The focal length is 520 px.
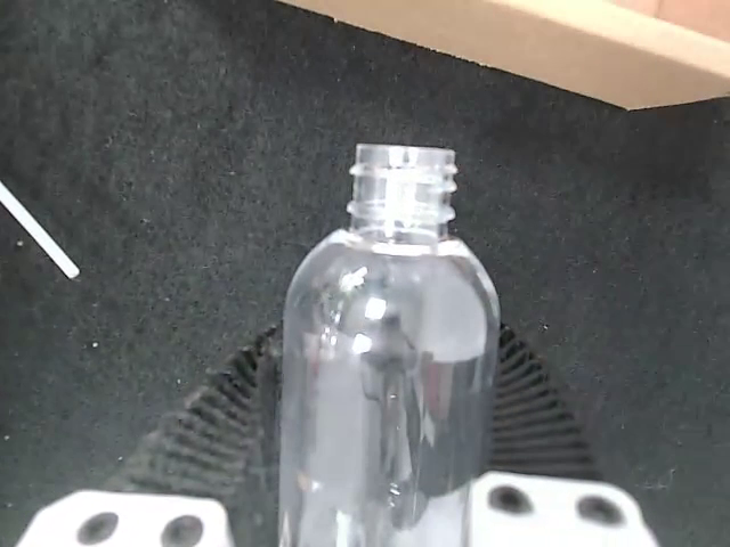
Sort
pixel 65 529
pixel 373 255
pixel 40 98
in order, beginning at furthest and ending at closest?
pixel 40 98 → pixel 373 255 → pixel 65 529

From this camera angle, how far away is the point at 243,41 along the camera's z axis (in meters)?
0.160

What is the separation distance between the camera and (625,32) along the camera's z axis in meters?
0.123

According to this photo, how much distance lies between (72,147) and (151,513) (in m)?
0.127

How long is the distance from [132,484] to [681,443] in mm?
209

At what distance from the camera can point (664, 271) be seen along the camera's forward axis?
0.192 metres

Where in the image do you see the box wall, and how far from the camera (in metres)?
[548,47], 0.139 metres

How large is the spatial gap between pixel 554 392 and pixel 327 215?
0.321 feet

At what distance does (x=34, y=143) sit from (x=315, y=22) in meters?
0.094

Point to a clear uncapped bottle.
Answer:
(388, 377)

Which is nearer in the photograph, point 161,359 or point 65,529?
point 65,529

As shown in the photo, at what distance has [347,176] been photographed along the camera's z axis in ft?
0.565

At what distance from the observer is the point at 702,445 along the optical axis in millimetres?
207

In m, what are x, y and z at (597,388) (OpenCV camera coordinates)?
(0.091, 0.046, 0.198)

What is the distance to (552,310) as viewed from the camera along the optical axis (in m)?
0.191

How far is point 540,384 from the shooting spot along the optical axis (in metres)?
0.102

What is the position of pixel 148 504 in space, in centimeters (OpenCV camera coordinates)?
(-3.1, 3.5, 7.7)

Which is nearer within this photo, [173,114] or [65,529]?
[65,529]

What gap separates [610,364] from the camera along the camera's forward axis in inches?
7.76
